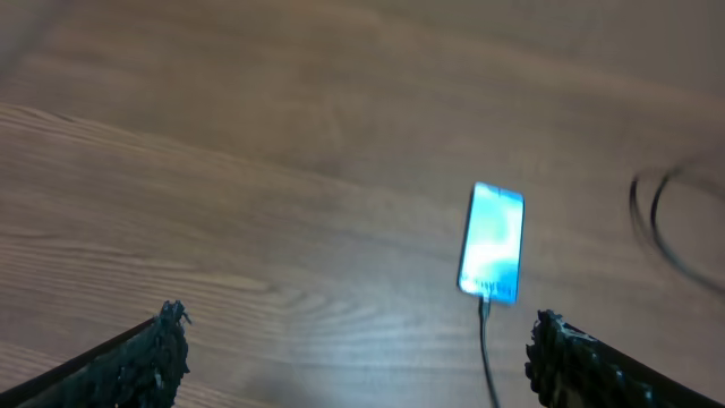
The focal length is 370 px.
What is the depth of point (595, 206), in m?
0.546
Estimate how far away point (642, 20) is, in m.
0.613
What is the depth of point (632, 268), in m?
0.509
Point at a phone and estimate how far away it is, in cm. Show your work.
Pixel: (494, 226)
Endpoints: (463, 240), (520, 245)
Span in the image = sqrt((520 - 463)^2 + (245 - 240)^2) = 57 px
Real span: about 7.9 cm
Distance from the camera = focal length * real span / span in the image = 370 * 7.9 / 57 = 51.3 cm
